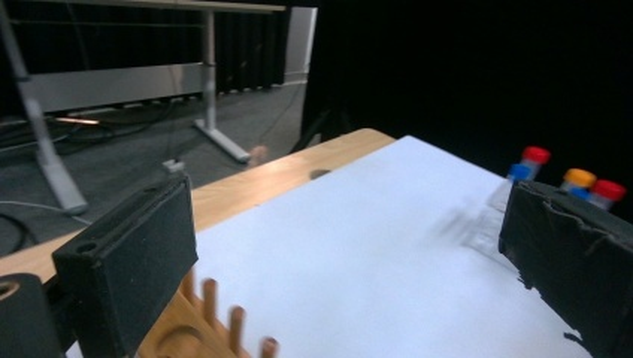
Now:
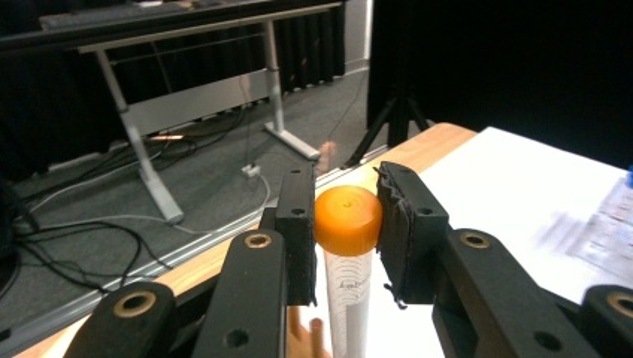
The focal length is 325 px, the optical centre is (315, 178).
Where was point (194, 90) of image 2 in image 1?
[117, 71]
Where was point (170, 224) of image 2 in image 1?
[69, 215]
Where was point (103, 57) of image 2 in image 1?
[2, 12]
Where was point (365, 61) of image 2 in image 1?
[304, 75]
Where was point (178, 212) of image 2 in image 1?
[80, 202]
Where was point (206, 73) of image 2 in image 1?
[134, 58]
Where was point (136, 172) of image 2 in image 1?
[32, 153]
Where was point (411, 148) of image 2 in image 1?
[335, 146]
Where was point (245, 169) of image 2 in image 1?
[167, 163]
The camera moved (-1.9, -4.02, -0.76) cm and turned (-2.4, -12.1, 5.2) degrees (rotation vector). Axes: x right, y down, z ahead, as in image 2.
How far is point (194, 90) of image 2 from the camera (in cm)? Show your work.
Match in image 1: (117, 71)
Lens distortion: small
Without the rotation = (117, 71) rotated by (2.4, 12.1, -5.2) degrees = (191, 81)
Shift in y = 81 - 90 = -9 px, too small to triangulate
Depth by eye ≈ 154.1 cm
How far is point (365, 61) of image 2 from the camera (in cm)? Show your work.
Match in image 1: (304, 75)
Lens distortion: small
Without the rotation = (304, 75) rotated by (2.4, 12.1, -5.2) degrees = (363, 57)
Shift in y = 57 - 61 = -4 px, too small to triangulate
Depth by eye ≈ 284.3 cm
